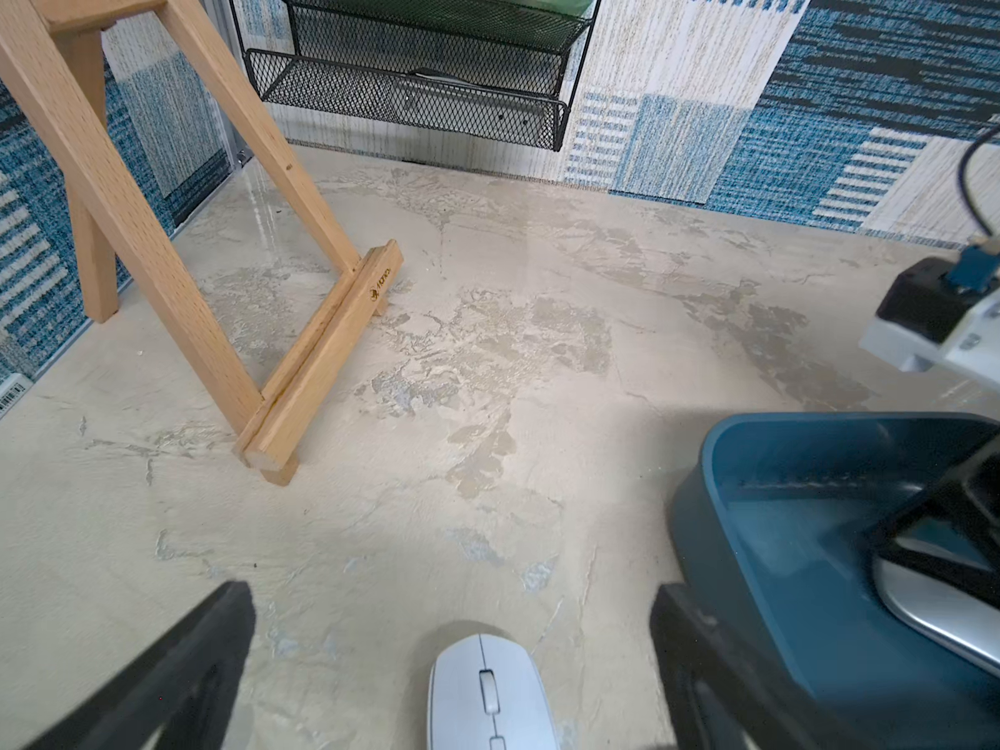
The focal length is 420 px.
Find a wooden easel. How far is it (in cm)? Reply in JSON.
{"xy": [41, 40], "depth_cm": 15.6}
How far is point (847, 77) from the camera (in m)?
0.45
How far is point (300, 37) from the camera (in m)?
0.49
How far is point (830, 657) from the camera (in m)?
0.22
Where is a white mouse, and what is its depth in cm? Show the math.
Location: (487, 701)
Edge pixels: (429, 692), (544, 692)
Apparent size = 544 - 429 = 115 px
Actual size ≈ 5.2 cm
Distance from the camera = focal length × actual size / apparent size = 420 × 5.2 / 115 = 19.0 cm
